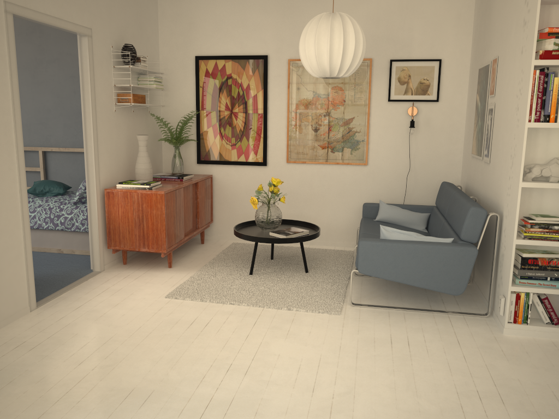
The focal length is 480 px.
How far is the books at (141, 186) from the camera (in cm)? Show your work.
Edges: (116, 186), (161, 185)
True size ≈ 39.7 cm
Size in the image = sqrt((161 - 116)^2 + (186 - 185)^2) = 45 px
Depth = focal length * true size / size in the image = 480 * 39.7 / 45 = 423.5 cm
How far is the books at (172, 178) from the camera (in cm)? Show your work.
Edges: (153, 178), (191, 178)
True size ≈ 38.1 cm
Size in the image = 191 - 153 = 38 px
Depth = focal length * true size / size in the image = 480 * 38.1 / 38 = 481.3 cm
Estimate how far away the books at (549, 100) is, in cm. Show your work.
Edges: (552, 71), (545, 122)
True size ≈ 30.7 cm
Size in the image = sqrt((552 - 545)^2 + (122 - 71)^2) = 51 px
Depth = focal length * true size / size in the image = 480 * 30.7 / 51 = 288.9 cm
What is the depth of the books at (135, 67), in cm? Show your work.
Edges: (122, 66), (147, 67)
True size ≈ 23.0 cm
Size in the image = sqrt((147 - 122)^2 + (67 - 66)^2) = 25 px
Depth = focal length * true size / size in the image = 480 * 23.0 / 25 = 441.6 cm
